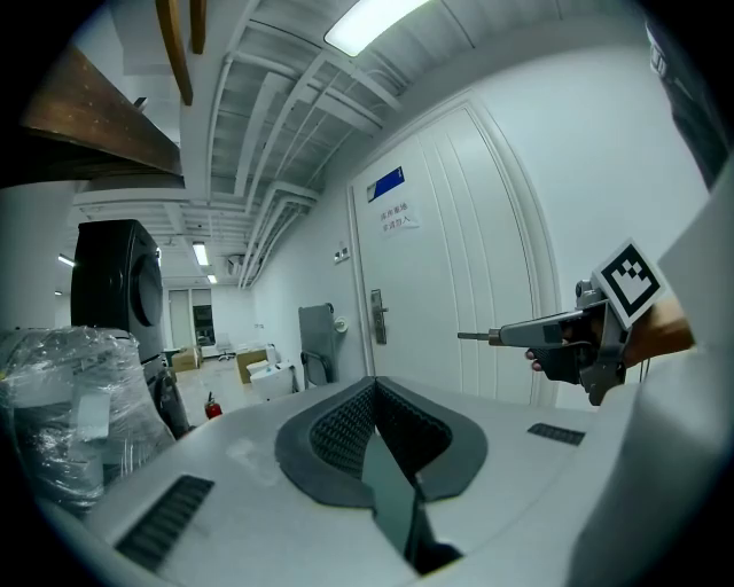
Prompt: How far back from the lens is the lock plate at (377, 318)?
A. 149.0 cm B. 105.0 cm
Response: B

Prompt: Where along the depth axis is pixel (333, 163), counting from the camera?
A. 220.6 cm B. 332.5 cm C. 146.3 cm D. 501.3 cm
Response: C

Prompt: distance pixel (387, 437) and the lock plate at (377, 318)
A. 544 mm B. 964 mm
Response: B

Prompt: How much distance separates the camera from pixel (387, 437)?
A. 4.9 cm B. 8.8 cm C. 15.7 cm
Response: B

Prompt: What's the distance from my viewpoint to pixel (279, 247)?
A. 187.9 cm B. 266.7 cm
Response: B

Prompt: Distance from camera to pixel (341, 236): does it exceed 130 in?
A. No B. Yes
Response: A

